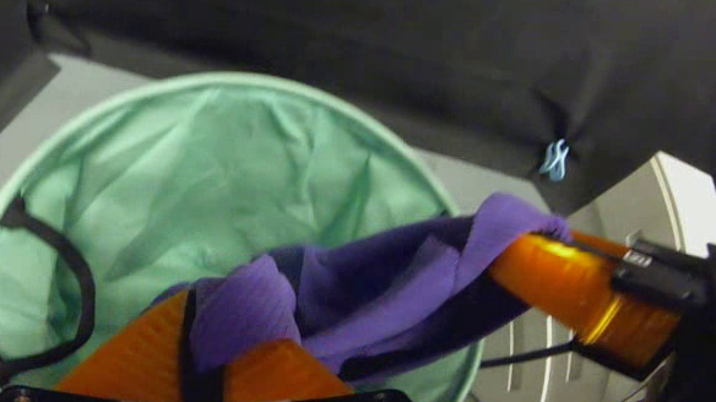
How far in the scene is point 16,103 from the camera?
284 millimetres

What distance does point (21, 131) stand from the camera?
0.287 metres

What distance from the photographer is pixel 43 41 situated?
0.311m

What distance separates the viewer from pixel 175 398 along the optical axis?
0.078 meters

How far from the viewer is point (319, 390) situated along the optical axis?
3.78 inches

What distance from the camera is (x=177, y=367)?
0.092 m

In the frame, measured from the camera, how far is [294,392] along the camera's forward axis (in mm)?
93
